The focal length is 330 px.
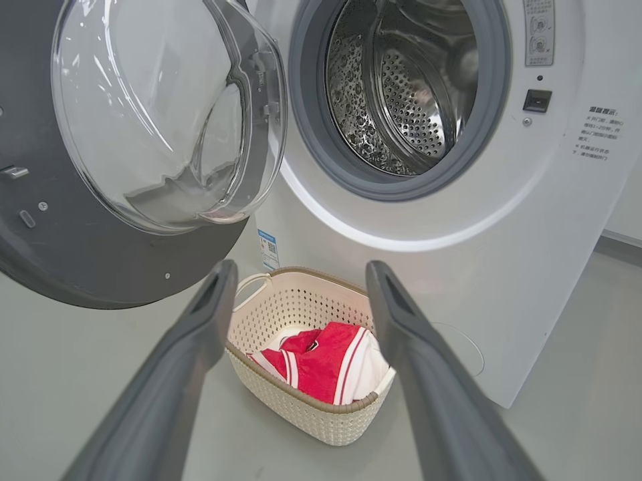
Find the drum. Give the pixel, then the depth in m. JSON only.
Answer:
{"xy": [396, 93], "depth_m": 0.500}

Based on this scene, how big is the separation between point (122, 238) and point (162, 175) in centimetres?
7.8

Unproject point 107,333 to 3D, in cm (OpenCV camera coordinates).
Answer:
(-46.9, 20.2, 66.0)

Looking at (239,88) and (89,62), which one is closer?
(89,62)

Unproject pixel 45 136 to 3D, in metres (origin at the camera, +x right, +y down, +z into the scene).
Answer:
(-0.214, -0.082, 0.236)

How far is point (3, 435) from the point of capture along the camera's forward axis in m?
0.45

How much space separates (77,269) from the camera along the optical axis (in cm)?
26.6

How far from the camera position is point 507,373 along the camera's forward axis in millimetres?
482

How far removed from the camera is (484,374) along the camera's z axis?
1.667ft

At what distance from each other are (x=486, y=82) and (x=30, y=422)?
81.9 cm

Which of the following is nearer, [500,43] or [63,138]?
[63,138]

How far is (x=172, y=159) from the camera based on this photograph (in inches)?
11.67

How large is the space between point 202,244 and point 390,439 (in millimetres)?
403

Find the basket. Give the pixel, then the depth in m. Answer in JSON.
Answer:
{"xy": [295, 401], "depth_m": 0.425}

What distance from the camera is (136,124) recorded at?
0.28m

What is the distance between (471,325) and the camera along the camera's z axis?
0.49 m

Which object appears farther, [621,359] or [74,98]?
[621,359]

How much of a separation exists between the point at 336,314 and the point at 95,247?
0.42 m

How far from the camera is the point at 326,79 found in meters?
0.53
